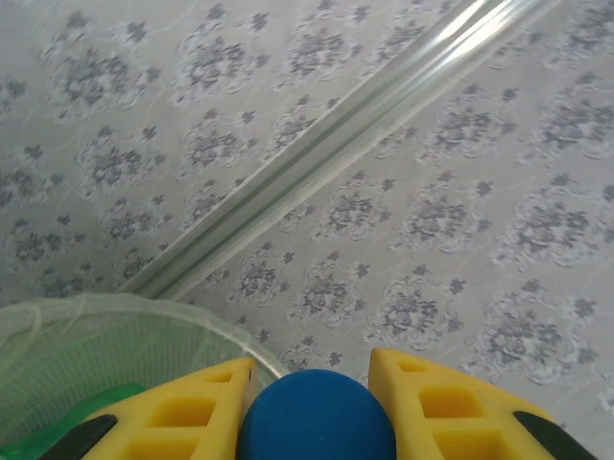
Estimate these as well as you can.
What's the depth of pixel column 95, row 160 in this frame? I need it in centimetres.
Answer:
31.7 centimetres
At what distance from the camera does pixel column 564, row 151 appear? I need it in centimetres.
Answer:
29.3 centimetres
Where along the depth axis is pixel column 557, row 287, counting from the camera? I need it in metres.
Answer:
0.273 metres
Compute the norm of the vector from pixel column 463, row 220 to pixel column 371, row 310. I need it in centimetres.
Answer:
11.3 centimetres
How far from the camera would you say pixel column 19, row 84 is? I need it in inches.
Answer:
9.8 inches
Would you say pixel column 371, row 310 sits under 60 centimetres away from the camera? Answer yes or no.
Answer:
yes
